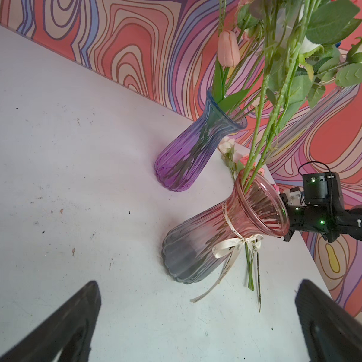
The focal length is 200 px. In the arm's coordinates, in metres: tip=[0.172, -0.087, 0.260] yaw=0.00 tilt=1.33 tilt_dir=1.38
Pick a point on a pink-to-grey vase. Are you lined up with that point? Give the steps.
Pink-to-grey vase: at (220, 231)
Going straight down, the gripper lands at: (61, 360)
Offset right in the image ≈ 0.121 m
Offset up in the image ≈ 0.127 m
Image right, in the arm's axes = (cos(yaw), sin(yaw)) = (cos(0.00), sin(0.00)) = (1.000, 0.000)
Image up, in the arm's axes = (-sin(yaw), cos(yaw)) = (0.000, 1.000)
Move = offset right * image right + offset up * image up = 0.121 * (1.000, 0.000) + 0.127 * (0.000, 1.000) = (0.121, 0.127) m
Target = tip + move = (0.172, -0.087) + (0.121, 0.127) = (0.293, 0.040) m
Length of the move = sqrt(0.121^2 + 0.127^2) = 0.175 m
Lined up (within 0.02 m)? 0.175 >= 0.02, so no
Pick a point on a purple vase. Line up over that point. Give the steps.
Purple vase: at (188, 151)
Going straight down, the gripper lands at: (61, 360)
Offset right in the image ≈ 0.084 m
Offset up in the image ≈ 0.311 m
Image right, in the arm's axes = (cos(yaw), sin(yaw)) = (cos(0.00), sin(0.00)) = (1.000, 0.000)
Image up, in the arm's axes = (-sin(yaw), cos(yaw)) = (0.000, 1.000)
Move = offset right * image right + offset up * image up = 0.084 * (1.000, 0.000) + 0.311 * (0.000, 1.000) = (0.084, 0.311) m
Target = tip + move = (0.172, -0.087) + (0.084, 0.311) = (0.256, 0.224) m
Length of the move = sqrt(0.084^2 + 0.311^2) = 0.322 m
Already lined up (within 0.02 m)? 0.322 >= 0.02, so no
